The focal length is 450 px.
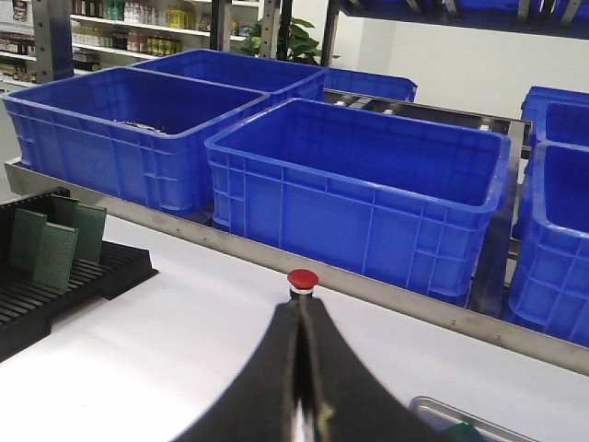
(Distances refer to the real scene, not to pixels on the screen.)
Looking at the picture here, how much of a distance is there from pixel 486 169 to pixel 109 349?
0.635 metres

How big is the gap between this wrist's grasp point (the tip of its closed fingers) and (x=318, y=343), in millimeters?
28

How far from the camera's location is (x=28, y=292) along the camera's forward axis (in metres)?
0.529

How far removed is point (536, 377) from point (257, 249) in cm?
40.7

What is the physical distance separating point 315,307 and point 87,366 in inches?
17.73

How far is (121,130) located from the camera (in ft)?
2.417

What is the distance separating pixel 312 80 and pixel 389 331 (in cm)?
67.5

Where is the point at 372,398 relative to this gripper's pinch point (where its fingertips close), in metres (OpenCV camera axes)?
(0.011, -0.002, -0.045)

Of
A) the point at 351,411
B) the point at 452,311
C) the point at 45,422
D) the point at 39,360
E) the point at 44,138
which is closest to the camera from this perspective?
the point at 351,411

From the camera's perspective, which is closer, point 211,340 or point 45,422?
point 45,422

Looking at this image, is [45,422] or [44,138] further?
[44,138]

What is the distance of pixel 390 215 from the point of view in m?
0.588

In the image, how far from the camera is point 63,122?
78.8 cm

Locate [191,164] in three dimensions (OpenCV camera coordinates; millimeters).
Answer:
(-178, -79, 755)

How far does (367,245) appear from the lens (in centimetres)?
62.4

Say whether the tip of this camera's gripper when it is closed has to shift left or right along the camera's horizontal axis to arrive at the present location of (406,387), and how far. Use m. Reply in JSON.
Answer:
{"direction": "right", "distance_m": 0.117}

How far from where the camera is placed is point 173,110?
1054 mm

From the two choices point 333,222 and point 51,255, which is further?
point 333,222

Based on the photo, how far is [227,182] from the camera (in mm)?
689

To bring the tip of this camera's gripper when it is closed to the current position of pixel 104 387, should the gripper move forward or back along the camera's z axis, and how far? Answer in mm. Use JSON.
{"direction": "forward", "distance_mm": 335}

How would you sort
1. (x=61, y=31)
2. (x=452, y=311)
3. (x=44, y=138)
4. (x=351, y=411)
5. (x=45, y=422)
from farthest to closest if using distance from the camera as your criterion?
1. (x=61, y=31)
2. (x=44, y=138)
3. (x=452, y=311)
4. (x=45, y=422)
5. (x=351, y=411)

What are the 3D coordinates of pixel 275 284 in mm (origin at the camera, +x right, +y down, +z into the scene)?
(-33, 107, 664)

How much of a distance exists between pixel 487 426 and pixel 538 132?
520mm

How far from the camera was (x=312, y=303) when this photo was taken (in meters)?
0.110

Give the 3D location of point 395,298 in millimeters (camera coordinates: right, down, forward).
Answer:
(135, 121, 627)

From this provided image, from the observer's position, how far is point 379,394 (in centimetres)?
7.3

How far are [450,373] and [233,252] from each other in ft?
1.216
